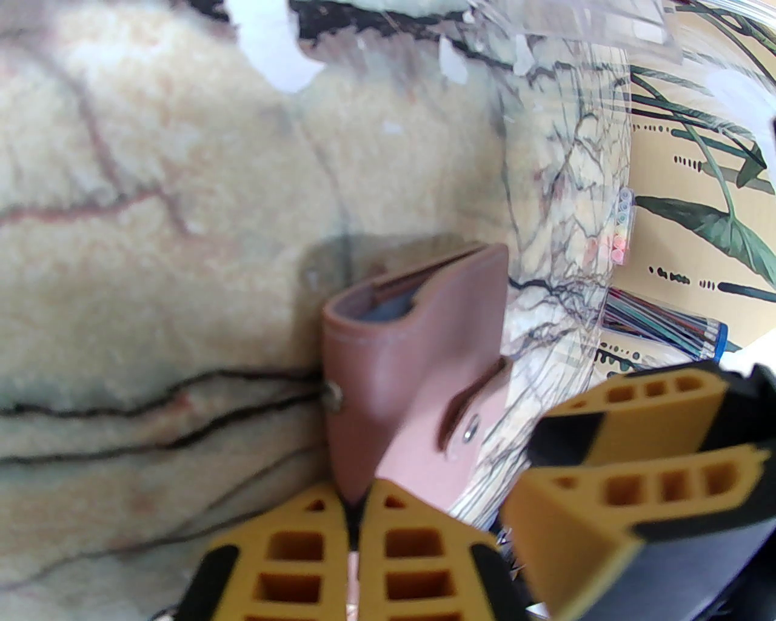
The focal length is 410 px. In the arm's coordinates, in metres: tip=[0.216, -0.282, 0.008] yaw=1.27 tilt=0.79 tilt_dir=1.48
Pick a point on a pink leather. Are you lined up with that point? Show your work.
Pink leather: at (416, 372)
Where the gripper would land if lowered vertically: (330, 485)
Gap right in the picture: about 0.009 m
Gap up in the picture: about 0.034 m
Picture right, in the arm's axes = (cos(yaw), sin(yaw)) = (cos(1.27), sin(1.27)) = (0.296, 0.955)
Picture up, in the arm's axes = (-sin(yaw), cos(yaw)) = (-0.955, 0.296)
Move = gap right * picture right + gap up * picture up = 0.009 * (0.296, 0.955) + 0.034 * (-0.955, 0.296) = (-0.030, 0.019) m
Target = tip + move = (0.216, -0.282) + (-0.030, 0.019) = (0.186, -0.263) m
Distance to move = sqrt((-0.030)^2 + 0.019^2) = 0.036 m
Lined up (within 0.02 m)? 0.036 >= 0.02, so no
